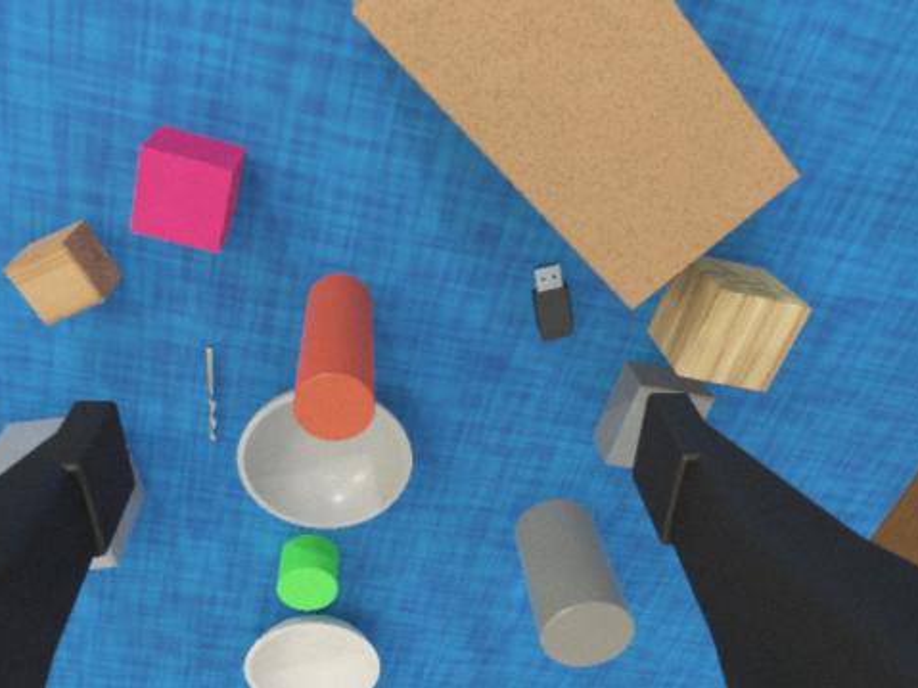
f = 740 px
The left/right displacement of the cylinder seen at (336, 361) relative to the tool tip is 2 cm to the left.
The in-plane displacement between the gripper axis and the box seen at (596, 121) amounts to 8 cm to the right and 0 cm up.
With respect to the gripper tips, the lateral displacement of the cube seen at (186, 188) is 8 cm to the left.
The gripper is lined up with the bowl seen at (322, 468) once it moves 4 cm to the left and 19 cm down.
